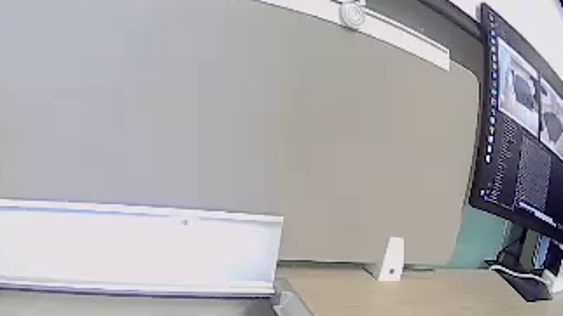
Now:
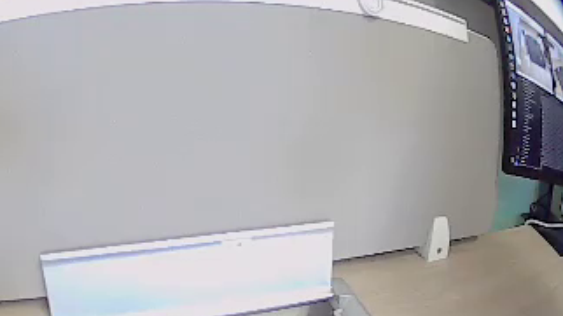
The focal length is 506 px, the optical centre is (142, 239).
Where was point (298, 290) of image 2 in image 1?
[237, 281]
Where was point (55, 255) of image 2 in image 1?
[6, 202]
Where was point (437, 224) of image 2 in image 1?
[393, 244]
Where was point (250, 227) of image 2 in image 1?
[200, 208]
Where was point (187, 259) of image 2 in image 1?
[133, 227]
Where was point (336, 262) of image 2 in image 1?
[281, 263]
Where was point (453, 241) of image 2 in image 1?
[407, 266]
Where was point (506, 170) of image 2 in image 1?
[473, 203]
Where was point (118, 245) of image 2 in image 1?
[67, 203]
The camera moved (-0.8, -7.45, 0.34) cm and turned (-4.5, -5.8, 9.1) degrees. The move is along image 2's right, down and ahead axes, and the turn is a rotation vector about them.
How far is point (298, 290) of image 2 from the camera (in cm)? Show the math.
Same point in image 1: (237, 281)
Lens distortion: too large to triangulate
Depth by eye ≈ 52.8 cm
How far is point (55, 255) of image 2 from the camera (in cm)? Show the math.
Same point in image 1: (6, 202)
Lens distortion: too large to triangulate
Depth by eye ≈ 50.0 cm
